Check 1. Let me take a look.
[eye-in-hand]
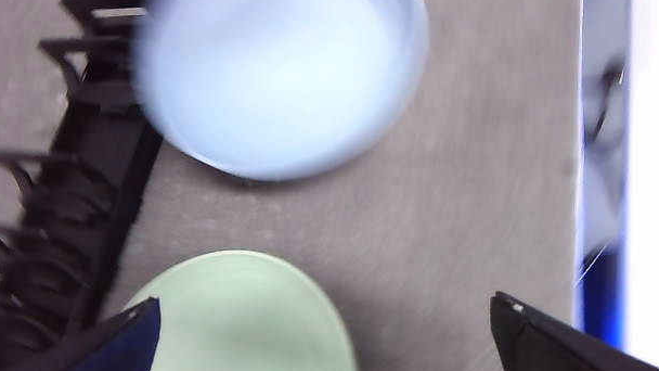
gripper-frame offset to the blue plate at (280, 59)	Left: 4.0 cm, up: 4.6 cm and forward: 34.1 cm.
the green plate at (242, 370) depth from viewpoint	35.7 cm.
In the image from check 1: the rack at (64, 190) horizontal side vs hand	Left.
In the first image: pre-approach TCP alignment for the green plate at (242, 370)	Left: 6.1 cm and down: 16.0 cm.
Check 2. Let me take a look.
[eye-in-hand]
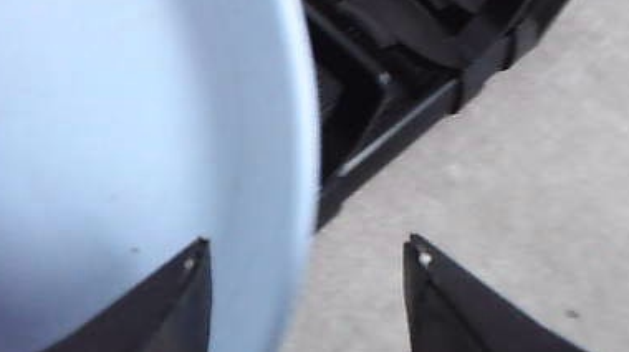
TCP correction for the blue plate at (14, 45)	Left: 7.5 cm and up: 2.0 cm.
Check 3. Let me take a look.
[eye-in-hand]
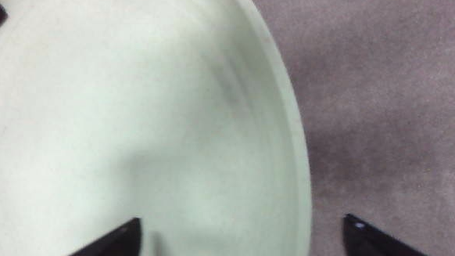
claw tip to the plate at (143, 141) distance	5.3 cm.
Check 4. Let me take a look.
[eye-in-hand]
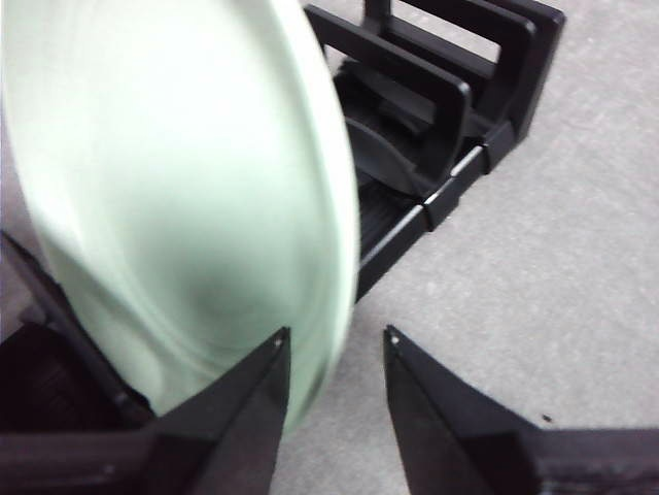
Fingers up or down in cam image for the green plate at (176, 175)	Up.
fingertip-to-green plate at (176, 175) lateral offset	Left: 6.2 cm.
